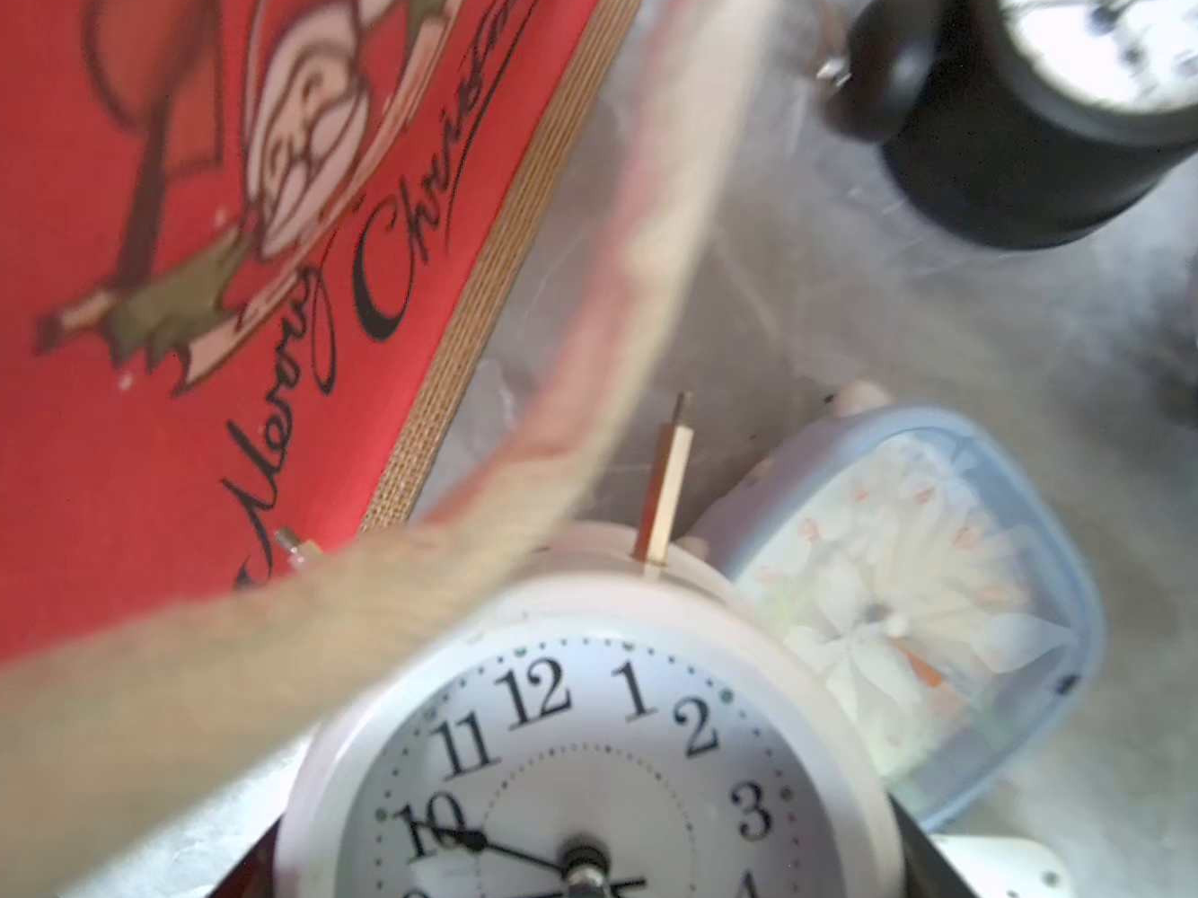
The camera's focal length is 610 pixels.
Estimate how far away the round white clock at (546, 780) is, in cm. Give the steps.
True span ≈ 7.1 cm
Edge pixels: (297, 780), (875, 780)
Span in the image = 875 − 297 = 578 px
Distance = focal length × true span / span in the image = 610 × 7.1 / 578 = 7.5 cm
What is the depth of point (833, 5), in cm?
19.7
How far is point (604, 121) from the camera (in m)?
0.198
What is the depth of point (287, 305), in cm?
13.4
